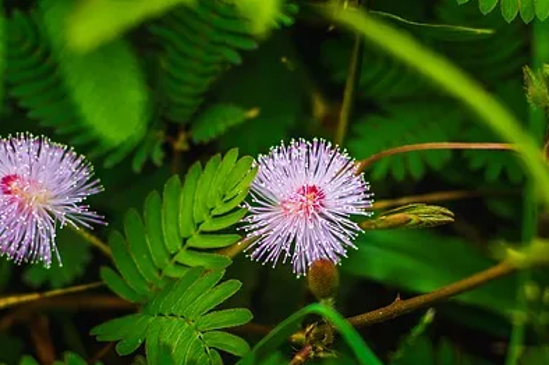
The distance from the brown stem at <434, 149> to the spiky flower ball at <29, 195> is 6 cm.
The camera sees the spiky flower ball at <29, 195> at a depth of 20 cm.
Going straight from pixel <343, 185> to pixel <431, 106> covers 3 cm.
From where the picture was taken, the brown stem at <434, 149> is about 22 cm away.
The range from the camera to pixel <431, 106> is 22 cm.
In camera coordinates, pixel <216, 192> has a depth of 19 cm.
